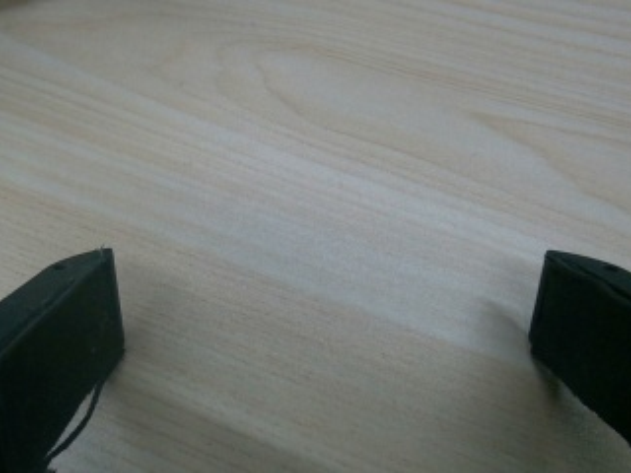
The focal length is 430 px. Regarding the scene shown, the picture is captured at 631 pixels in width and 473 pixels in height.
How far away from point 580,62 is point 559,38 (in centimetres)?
1.2

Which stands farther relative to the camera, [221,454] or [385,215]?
[385,215]

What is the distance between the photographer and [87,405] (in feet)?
0.294

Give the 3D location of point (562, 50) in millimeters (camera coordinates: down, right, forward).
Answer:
(-62, 82, 148)

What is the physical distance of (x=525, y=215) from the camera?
11.8 cm

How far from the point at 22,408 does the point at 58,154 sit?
8.9cm

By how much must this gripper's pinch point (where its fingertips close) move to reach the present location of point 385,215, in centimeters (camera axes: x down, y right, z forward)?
(-1.2, 1.7, 0.3)

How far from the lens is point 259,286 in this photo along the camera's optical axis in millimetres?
105

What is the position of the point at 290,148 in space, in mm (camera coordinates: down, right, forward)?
(-25, -7, 124)

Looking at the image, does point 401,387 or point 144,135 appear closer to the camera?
point 401,387

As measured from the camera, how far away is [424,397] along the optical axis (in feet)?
0.313

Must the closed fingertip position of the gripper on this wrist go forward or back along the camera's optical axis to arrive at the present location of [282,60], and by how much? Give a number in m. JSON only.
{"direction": "forward", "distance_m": 0.027}

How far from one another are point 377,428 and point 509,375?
0.106 ft

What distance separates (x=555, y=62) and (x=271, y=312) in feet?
0.409

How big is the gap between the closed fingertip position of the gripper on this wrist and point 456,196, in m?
0.041

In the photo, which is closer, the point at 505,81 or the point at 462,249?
the point at 462,249

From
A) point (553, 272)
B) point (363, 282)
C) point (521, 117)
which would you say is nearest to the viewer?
point (553, 272)

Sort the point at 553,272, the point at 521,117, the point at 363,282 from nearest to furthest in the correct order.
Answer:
the point at 553,272 → the point at 363,282 → the point at 521,117

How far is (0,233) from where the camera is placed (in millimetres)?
107

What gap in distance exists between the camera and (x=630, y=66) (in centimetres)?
14.6

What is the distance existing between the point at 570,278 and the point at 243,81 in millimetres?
105

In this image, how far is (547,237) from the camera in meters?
0.115

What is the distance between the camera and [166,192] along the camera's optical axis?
0.379ft

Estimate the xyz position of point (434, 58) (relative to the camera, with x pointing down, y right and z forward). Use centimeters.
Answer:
(-5.9, 3.9, 14.4)

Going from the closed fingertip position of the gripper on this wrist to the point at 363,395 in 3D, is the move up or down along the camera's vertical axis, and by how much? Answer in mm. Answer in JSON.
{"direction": "down", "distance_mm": 28}

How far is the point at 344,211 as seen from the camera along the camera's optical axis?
116 millimetres

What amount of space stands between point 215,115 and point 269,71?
0.024 m
